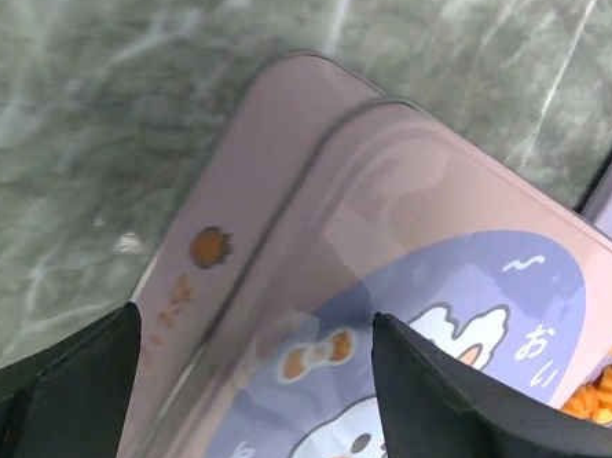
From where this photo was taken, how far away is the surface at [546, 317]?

Approximately 19.8 centimeters

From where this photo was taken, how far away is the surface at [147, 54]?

Approximately 14.6 centimeters

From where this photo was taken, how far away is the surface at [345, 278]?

Approximately 13.8 centimeters

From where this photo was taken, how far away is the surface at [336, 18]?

Approximately 16.7 centimeters

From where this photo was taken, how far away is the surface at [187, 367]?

Approximately 14.4 centimeters

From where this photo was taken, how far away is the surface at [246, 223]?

Approximately 14.4 centimeters

